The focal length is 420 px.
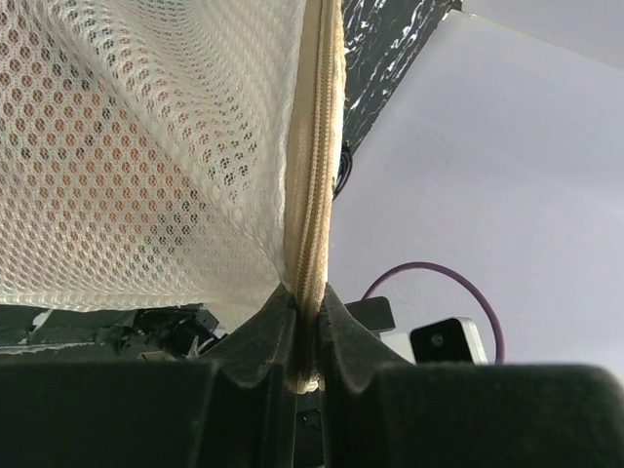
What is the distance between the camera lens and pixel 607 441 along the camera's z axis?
0.03 m

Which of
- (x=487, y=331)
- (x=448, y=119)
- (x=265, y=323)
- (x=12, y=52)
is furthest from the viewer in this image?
(x=448, y=119)

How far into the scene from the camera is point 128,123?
153mm

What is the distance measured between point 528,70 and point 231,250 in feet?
2.81

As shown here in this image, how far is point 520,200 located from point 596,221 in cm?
12.6

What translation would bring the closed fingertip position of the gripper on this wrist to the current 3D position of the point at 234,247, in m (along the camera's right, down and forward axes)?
(-0.026, -0.014, 0.004)

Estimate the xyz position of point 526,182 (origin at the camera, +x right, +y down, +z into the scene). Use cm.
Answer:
(39.3, -9.3, 76.6)

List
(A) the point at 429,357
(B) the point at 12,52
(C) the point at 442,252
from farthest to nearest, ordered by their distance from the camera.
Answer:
1. (C) the point at 442,252
2. (A) the point at 429,357
3. (B) the point at 12,52

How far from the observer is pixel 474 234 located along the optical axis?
77.6 centimetres

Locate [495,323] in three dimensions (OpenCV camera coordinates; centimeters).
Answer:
(32.1, 15.6, 73.0)

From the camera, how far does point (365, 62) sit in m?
0.68

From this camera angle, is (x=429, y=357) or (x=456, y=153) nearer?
(x=429, y=357)

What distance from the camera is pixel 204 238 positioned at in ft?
0.52

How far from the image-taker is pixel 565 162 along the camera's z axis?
75.2 centimetres

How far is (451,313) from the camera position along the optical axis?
2.489ft

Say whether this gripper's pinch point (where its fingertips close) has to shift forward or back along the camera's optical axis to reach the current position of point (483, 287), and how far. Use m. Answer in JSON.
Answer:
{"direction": "forward", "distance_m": 0.604}

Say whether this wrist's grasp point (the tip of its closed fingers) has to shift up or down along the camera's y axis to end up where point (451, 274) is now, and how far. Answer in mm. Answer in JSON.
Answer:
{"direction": "down", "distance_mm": 55}

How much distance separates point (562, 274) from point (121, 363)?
81.6cm

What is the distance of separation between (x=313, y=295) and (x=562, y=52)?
90.5 centimetres

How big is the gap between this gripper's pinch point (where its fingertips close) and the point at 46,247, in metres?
0.10

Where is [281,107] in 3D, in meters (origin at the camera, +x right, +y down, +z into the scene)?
(-0.009, -0.037, 0.123)

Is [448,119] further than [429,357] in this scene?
Yes

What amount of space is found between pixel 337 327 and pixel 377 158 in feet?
2.63

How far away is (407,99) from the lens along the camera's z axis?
87.0cm

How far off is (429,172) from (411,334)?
0.58 meters

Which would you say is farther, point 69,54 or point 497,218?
point 497,218

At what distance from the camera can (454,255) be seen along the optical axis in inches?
30.69
